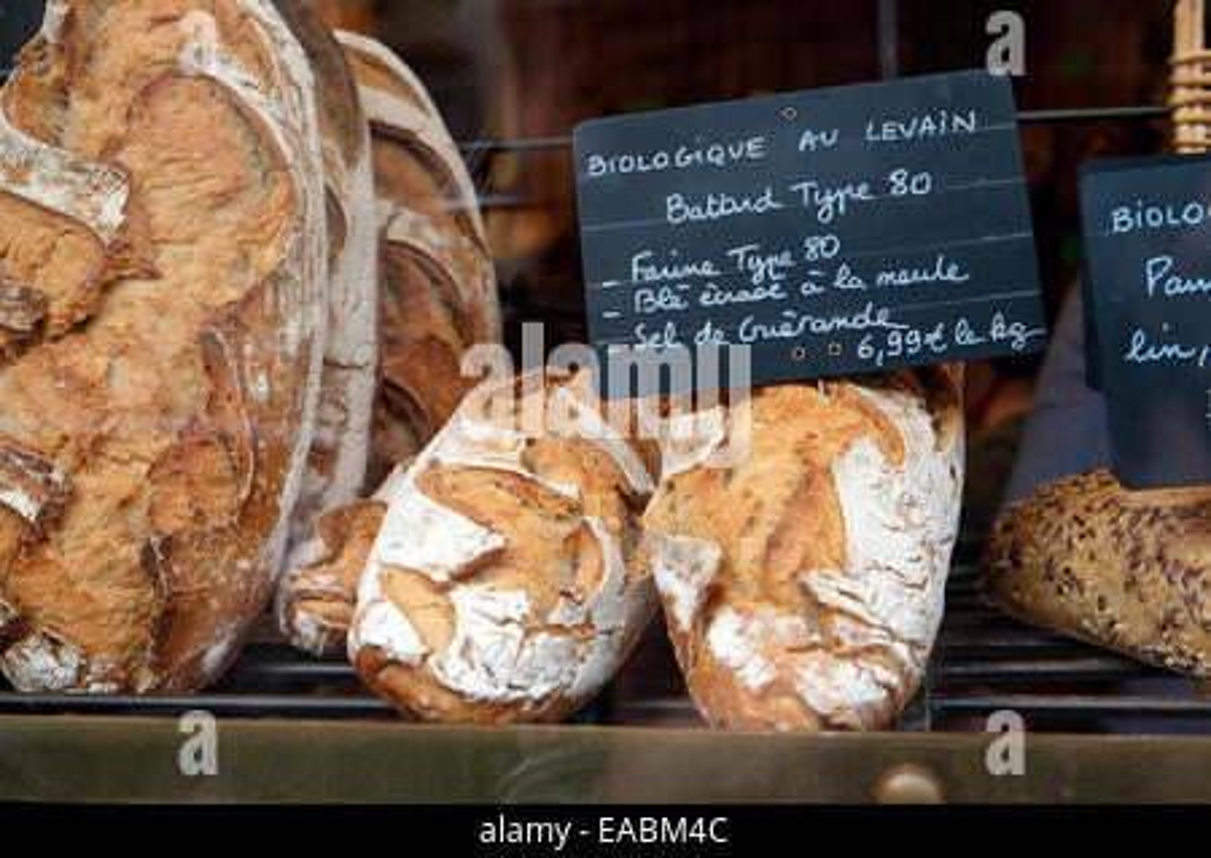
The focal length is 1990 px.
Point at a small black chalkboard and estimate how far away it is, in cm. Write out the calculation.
Position in the image: (808, 232)
Opposite edges: (582, 243), (1029, 216)
Size in the image = √((1029 - 582)² + (243 - 216)²) = 448 px
True size ≈ 14.9 cm
Depth = focal length × true size / size in the image = 1990 × 14.9 / 448 = 66.2 cm
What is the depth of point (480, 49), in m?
0.852
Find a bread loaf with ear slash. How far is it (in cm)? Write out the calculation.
Position in the image: (808, 547)
Opposite edges: (741, 727), (873, 377)
Size in the image = √((873 - 741)² + (727 - 377)²) = 374 px
True size ≈ 11.8 cm
Depth = focal length × true size / size in the image = 1990 × 11.8 / 374 = 62.8 cm
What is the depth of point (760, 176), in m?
0.666
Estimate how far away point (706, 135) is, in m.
0.668
